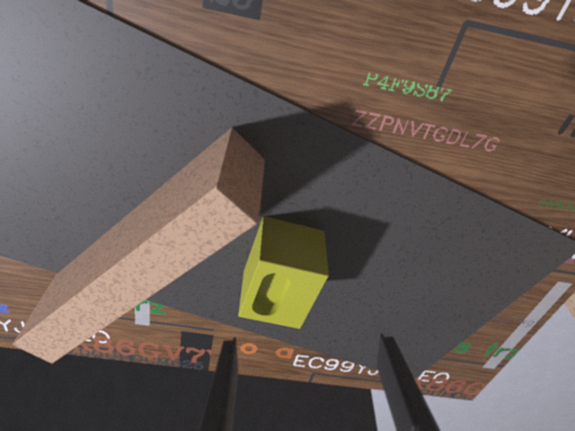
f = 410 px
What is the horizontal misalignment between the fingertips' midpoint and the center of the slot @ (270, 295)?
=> 104 mm
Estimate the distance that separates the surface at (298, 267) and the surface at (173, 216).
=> 94 mm
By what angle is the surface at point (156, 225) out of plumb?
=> 0 degrees
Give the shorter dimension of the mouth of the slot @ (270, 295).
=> 20 mm
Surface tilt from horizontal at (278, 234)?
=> 90 degrees
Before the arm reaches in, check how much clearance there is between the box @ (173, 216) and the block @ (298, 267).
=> 36 mm
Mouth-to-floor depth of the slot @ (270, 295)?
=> 11 mm
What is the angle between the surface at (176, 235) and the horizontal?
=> 0 degrees
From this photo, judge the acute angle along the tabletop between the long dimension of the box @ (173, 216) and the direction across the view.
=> 40 degrees
